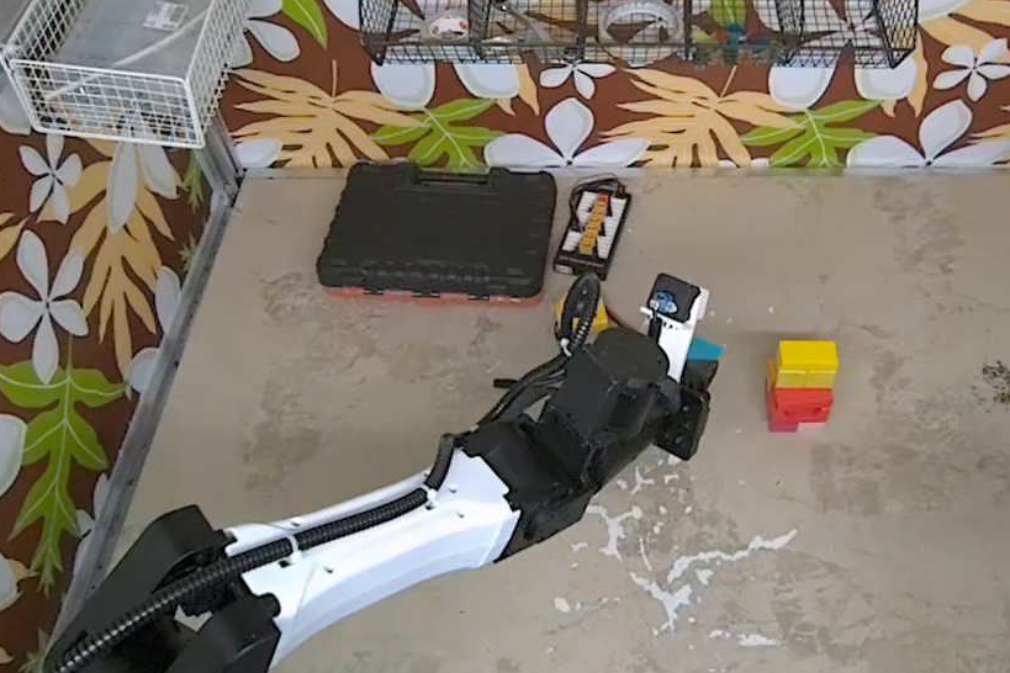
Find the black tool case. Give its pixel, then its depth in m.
(411, 233), 1.105 m
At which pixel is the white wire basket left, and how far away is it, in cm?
(125, 19), 86.9 cm
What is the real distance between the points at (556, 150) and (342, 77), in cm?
29.5
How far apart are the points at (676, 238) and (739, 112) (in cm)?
18.9
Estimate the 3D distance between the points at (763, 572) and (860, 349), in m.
0.30
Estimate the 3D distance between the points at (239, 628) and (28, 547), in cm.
56.9
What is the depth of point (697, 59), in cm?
95.2
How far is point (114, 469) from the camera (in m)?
1.00
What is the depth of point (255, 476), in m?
0.96
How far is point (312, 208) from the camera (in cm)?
117.9
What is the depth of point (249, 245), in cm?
117.1
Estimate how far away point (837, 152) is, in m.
1.25
